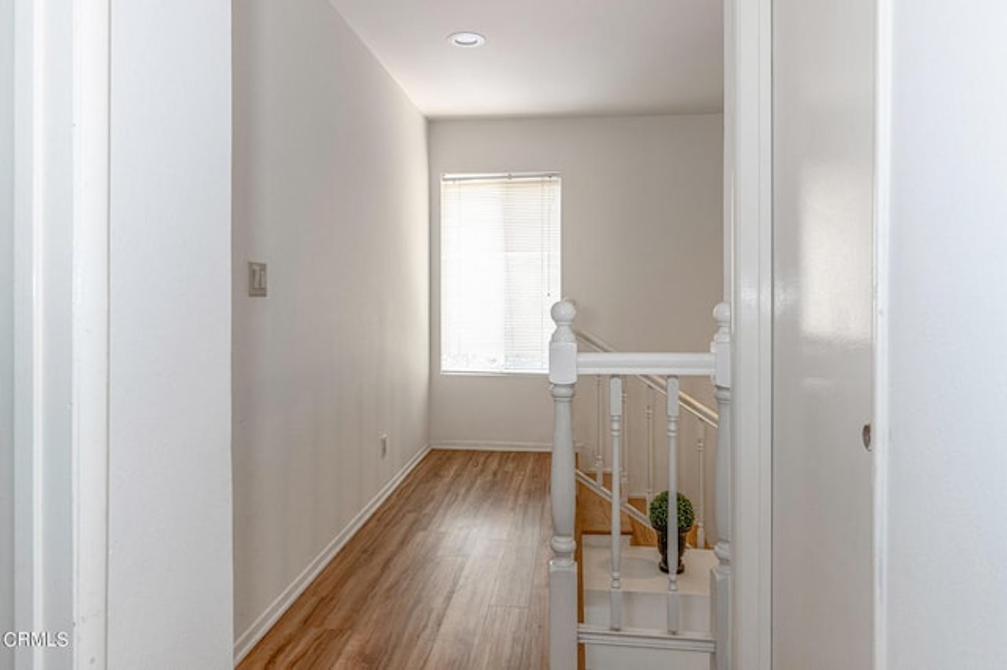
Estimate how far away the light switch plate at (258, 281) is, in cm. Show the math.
Opposite edges: (257, 262), (257, 297)
Real size ≈ 12.2 cm
Size in pixels = 297 - 262 = 35 px
Focal length ≈ 660 px
Distance from the camera = focal length × real size / size in pixels = 660 × 12.2 / 35 = 230.1 cm
